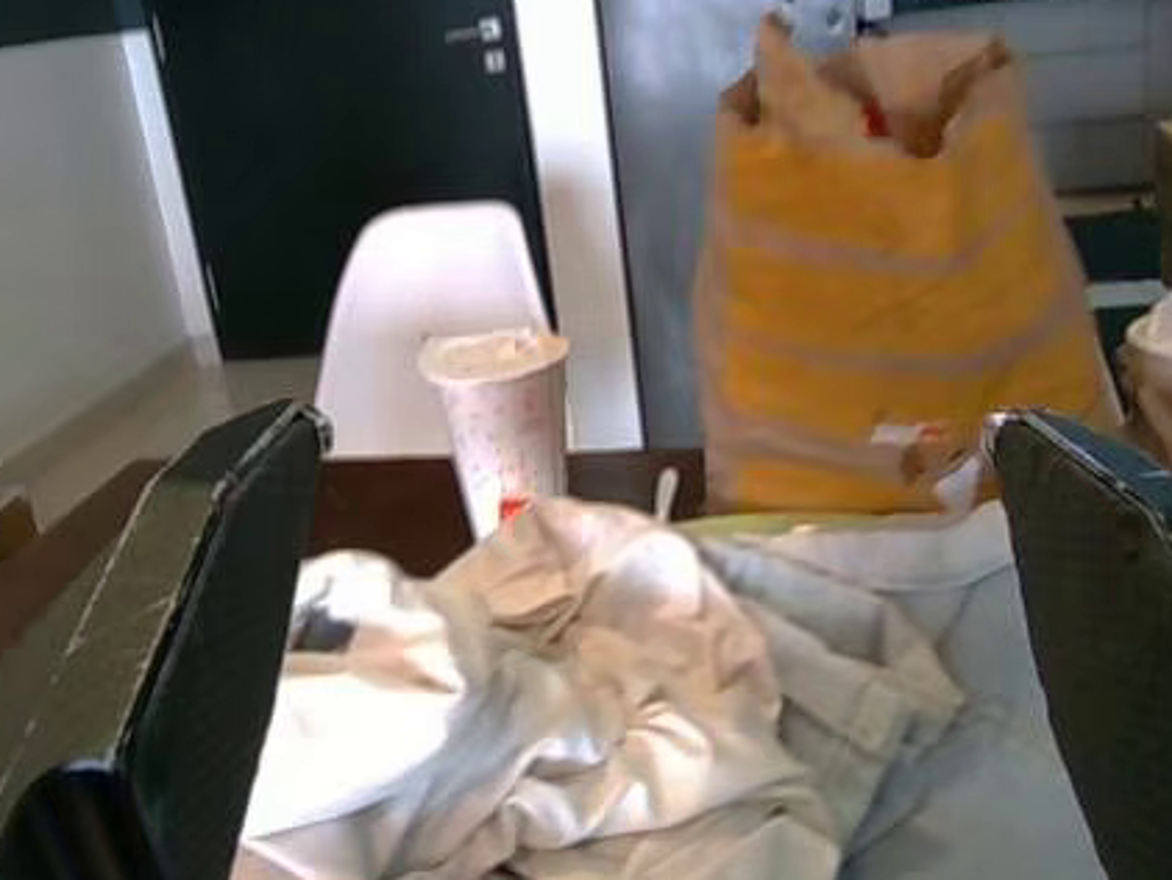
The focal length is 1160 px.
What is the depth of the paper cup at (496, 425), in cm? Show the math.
True span: about 6.6 cm
Edge pixels: (452, 440), (563, 404)
Apparent span = sqrt((563 - 452)^2 + (440 - 404)^2) = 117 px
Distance = focal length * true span / apparent span = 1160 * 6.6 / 117 = 65.4 cm
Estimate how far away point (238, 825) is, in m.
0.083
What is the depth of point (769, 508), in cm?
48.9
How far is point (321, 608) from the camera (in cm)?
31.0
